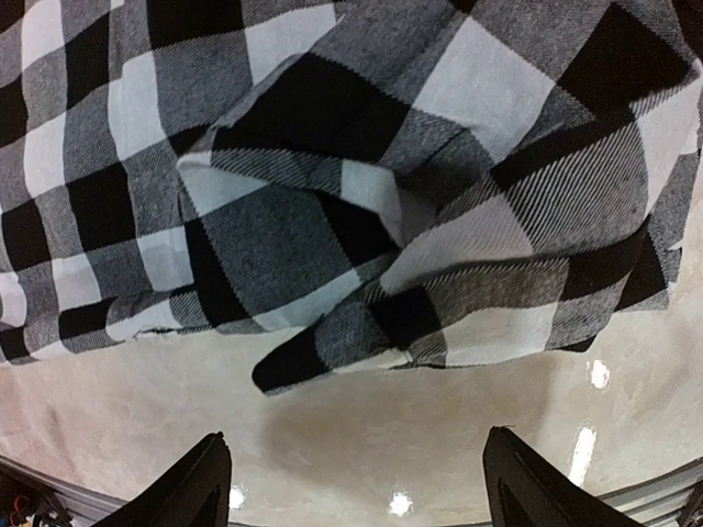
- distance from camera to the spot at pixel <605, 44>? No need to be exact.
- 93 millimeters
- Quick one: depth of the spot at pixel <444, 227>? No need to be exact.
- 89 millimeters
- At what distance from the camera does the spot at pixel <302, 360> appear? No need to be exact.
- 98 millimeters
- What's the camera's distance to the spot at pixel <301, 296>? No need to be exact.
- 123 millimeters
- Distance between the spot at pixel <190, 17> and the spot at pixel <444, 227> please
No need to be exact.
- 134 millimeters
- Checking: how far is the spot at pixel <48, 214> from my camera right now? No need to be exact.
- 161 millimeters
